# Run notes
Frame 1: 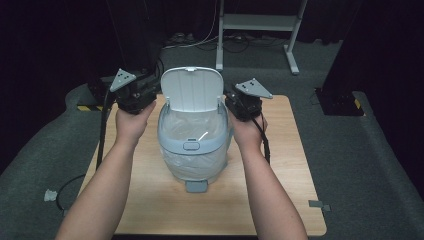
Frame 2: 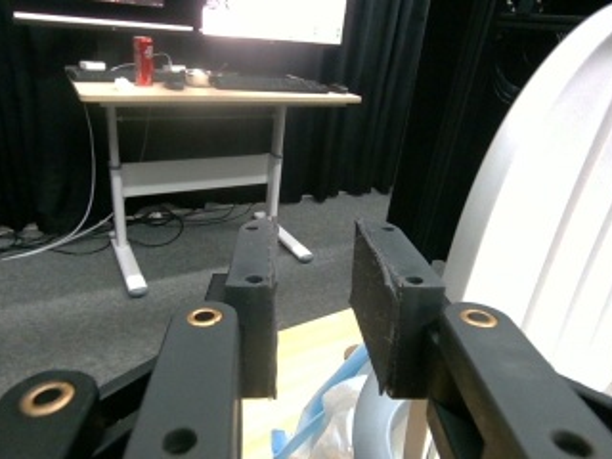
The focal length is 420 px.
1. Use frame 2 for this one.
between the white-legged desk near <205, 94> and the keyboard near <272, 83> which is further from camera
keyboard
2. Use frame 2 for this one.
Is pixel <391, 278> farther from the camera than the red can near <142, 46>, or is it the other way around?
red can near <142, 46>
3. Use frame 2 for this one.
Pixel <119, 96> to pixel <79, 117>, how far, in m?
0.63
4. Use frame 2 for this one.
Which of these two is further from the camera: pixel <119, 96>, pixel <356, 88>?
pixel <356, 88>
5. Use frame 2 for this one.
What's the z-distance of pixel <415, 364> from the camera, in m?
0.08
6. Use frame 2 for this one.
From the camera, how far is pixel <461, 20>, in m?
1.36
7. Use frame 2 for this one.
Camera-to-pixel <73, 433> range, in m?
0.05
